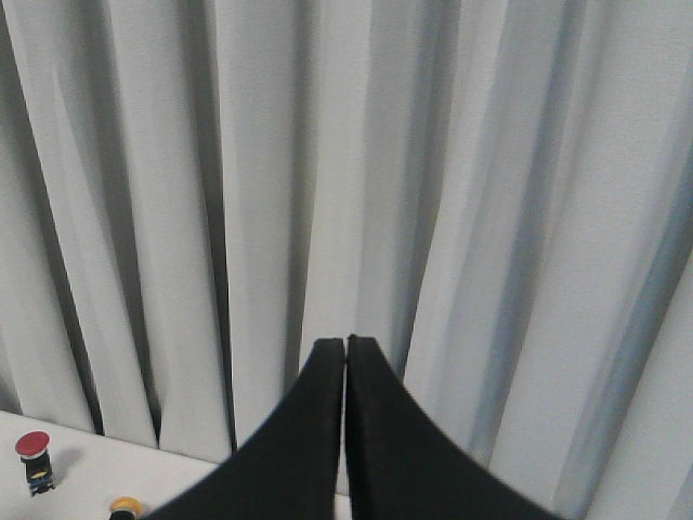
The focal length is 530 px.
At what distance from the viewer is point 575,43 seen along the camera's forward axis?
0.47 m

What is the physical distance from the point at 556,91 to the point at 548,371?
278mm

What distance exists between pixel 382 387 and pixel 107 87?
59.2 cm

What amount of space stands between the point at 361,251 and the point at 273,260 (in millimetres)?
110

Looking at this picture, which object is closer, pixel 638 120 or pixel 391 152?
pixel 638 120

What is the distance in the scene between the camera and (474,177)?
48.2 cm

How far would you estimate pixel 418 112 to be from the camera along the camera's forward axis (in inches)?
20.00

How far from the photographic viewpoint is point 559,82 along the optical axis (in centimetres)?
48.4

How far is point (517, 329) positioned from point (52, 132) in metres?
0.55

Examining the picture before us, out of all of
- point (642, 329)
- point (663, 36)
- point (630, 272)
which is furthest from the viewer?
point (642, 329)

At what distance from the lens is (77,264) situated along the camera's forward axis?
0.64 m

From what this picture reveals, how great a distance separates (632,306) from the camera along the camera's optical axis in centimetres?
53.1

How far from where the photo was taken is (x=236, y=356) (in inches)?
25.44

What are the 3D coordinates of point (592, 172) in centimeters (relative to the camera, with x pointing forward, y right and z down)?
(47.6, 22.1, -6.6)

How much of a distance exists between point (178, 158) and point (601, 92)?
1.340 feet

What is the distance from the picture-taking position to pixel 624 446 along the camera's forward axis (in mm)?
581

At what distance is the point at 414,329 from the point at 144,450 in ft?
1.52

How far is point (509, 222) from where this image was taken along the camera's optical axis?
52.8 centimetres

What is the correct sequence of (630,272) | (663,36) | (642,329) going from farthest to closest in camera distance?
(642,329)
(630,272)
(663,36)

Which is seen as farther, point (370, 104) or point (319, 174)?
point (319, 174)

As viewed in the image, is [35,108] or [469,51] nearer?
[469,51]

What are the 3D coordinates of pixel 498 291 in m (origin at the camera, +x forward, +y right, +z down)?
(0.560, 0.163, 0.047)

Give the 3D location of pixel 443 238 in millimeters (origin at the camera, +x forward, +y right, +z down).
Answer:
(515, 97, -8)
